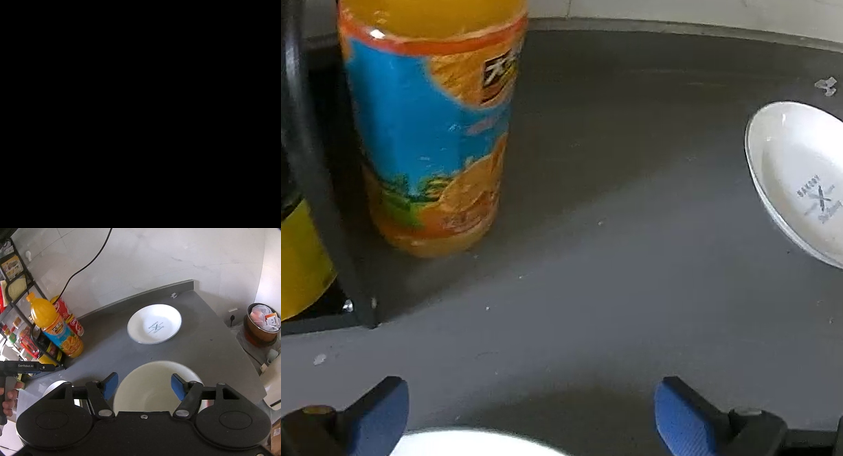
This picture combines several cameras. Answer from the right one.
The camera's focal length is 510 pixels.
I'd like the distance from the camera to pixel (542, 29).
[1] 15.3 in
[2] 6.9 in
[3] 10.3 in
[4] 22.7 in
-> 1
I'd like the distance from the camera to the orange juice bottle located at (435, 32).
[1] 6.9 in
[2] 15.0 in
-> 1
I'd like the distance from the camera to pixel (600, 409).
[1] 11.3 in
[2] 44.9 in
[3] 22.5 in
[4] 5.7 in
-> 1
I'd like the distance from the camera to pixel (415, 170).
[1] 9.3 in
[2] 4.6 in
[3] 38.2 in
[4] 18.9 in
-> 1
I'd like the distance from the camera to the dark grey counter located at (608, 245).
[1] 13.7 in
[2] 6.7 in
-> 1
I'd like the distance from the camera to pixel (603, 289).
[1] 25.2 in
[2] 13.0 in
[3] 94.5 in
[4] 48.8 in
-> 2
